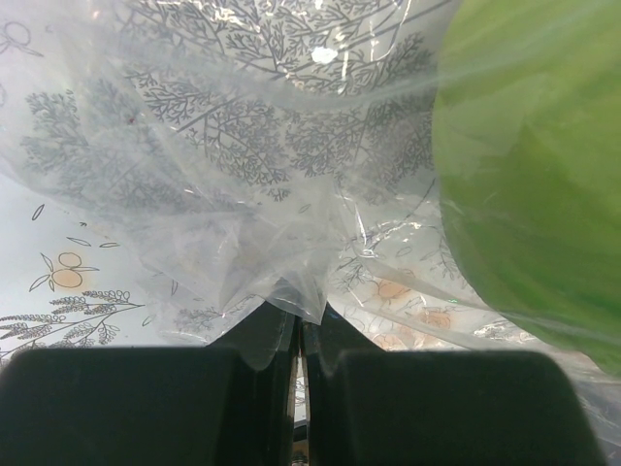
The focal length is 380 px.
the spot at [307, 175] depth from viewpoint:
13.3 centimeters
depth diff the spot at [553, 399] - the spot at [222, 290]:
-13.6 centimeters
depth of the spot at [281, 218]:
14.4 centimeters
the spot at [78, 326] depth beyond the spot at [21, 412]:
14.4 centimeters
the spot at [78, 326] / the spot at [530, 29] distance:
20.7 centimeters
